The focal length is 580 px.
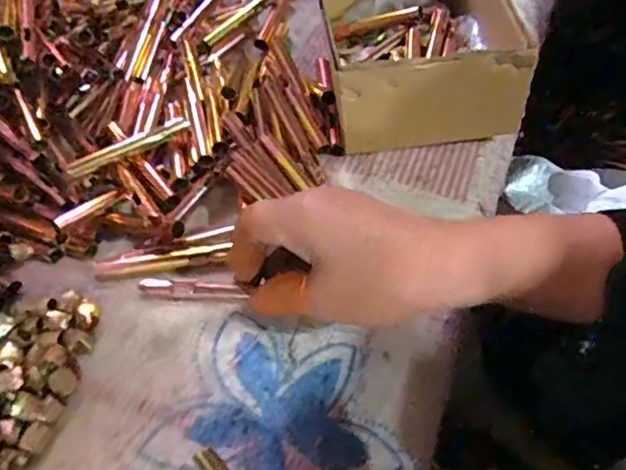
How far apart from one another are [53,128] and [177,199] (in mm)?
115

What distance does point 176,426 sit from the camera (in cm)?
29.6

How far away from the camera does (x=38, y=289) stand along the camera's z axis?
364 millimetres

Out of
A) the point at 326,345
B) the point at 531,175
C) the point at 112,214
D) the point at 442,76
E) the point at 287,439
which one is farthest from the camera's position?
the point at 531,175

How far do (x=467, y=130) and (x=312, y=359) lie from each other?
0.198 meters

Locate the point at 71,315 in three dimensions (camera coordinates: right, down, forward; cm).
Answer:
(-13.1, 4.4, 33.6)

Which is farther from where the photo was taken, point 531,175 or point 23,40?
point 531,175

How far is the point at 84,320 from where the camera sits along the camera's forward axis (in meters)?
0.335

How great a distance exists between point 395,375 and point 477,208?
0.130 metres

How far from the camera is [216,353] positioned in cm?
31.8

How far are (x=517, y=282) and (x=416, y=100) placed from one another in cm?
16.7

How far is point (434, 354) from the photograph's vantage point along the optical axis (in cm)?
32.7

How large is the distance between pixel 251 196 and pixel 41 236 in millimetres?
137

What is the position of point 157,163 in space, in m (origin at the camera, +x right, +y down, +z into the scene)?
(-0.110, -0.052, 0.424)

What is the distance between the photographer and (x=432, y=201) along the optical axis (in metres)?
0.385

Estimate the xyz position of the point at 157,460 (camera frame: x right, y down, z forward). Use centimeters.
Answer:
(-7.2, 10.5, 28.7)

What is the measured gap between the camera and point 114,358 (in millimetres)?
324

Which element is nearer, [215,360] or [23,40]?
[215,360]

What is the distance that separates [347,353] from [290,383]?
0.036 m

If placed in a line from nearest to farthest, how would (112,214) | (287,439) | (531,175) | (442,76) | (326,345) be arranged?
(287,439) < (326,345) < (442,76) < (112,214) < (531,175)

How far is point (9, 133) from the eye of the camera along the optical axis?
412 mm

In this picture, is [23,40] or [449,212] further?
[23,40]

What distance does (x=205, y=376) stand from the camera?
0.309m
